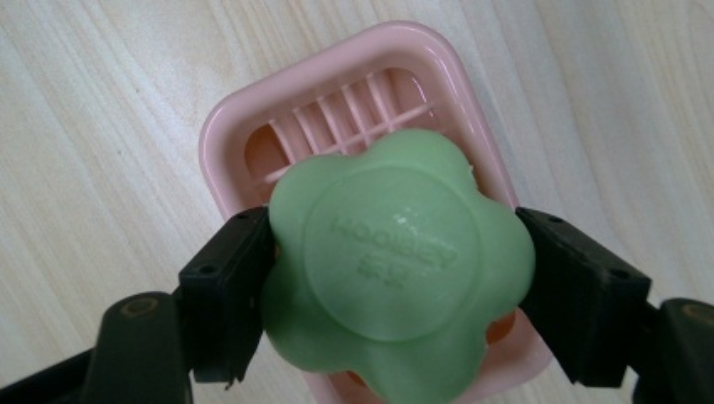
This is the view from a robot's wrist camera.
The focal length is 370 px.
Point to the pink dish.
[253, 127]
the depth at pixel [546, 46]?
That's 134 millimeters.
Pixel [703, 150] or pixel [420, 248]: which one is nearer the camera?
Pretty sure it's pixel [420, 248].
